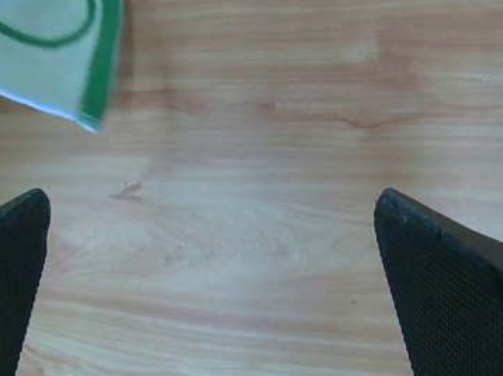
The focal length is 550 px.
- the lemon-print towel located at (11,7) horizontal side vs hand: left
- tool tip to the lemon-print towel located at (11,7) along axis: 23 cm
